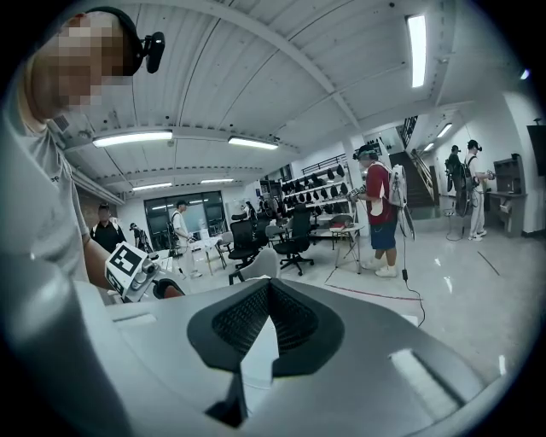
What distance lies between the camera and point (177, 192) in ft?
13.94

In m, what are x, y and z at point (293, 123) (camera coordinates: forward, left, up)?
(2.032, -0.361, 1.670)

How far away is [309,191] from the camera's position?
10.786 feet

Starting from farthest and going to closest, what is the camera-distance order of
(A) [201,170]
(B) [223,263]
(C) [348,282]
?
1. (A) [201,170]
2. (B) [223,263]
3. (C) [348,282]

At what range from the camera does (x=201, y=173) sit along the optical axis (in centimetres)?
362.8

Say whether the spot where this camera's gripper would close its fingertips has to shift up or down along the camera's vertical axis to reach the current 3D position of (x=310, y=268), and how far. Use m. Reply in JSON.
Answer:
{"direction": "down", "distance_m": 0.858}

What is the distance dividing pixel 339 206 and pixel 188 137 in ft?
11.14

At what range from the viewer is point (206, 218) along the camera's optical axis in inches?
180.58

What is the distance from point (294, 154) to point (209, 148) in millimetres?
2407

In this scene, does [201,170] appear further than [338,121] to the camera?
Yes

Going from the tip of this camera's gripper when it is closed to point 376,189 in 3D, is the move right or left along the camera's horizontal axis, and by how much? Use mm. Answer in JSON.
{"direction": "right", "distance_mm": 1097}

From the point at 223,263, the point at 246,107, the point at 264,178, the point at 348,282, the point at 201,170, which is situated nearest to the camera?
the point at 348,282

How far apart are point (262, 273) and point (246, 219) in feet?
5.74

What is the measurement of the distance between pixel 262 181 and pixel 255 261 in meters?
3.97

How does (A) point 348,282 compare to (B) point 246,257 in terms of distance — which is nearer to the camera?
(A) point 348,282

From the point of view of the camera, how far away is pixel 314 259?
7.802ft

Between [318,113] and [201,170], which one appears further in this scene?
[201,170]

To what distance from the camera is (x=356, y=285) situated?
134.0 centimetres

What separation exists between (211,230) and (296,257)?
3.64 m

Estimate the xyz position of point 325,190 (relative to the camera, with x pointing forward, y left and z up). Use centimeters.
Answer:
(298.2, -127.6, 60.0)

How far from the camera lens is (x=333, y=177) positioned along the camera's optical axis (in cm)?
275.9

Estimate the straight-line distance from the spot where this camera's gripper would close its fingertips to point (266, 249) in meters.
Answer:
1.03

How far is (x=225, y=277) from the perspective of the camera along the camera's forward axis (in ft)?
7.51

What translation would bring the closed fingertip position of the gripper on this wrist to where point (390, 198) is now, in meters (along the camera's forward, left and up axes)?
(0.994, -1.271, 0.235)

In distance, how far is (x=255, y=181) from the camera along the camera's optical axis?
4910 millimetres

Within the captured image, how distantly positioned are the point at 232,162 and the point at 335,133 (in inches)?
123.18

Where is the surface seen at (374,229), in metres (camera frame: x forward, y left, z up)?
(1.285, -1.189, -0.163)
